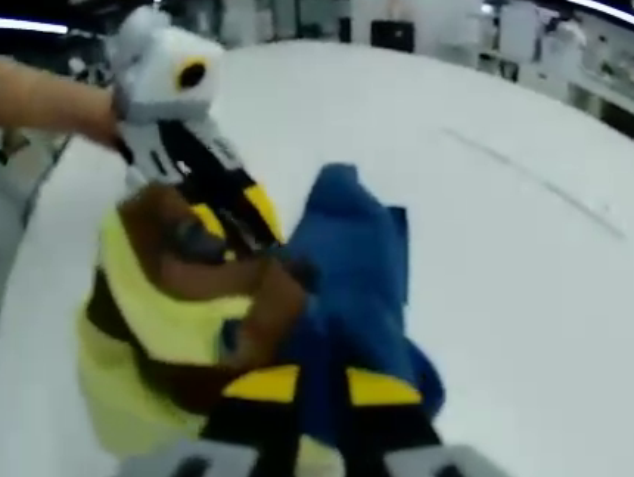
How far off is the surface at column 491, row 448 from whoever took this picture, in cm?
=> 10.3 centimetres
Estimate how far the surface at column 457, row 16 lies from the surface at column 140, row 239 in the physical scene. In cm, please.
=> 317.8 centimetres
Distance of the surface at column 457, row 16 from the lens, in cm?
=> 211.3 centimetres
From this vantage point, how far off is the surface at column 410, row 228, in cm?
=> 22.9 centimetres
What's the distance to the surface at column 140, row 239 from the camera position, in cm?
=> 11.9 centimetres
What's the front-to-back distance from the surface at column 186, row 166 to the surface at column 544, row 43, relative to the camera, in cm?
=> 116.9 centimetres
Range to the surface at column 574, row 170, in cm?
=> 31.0 centimetres
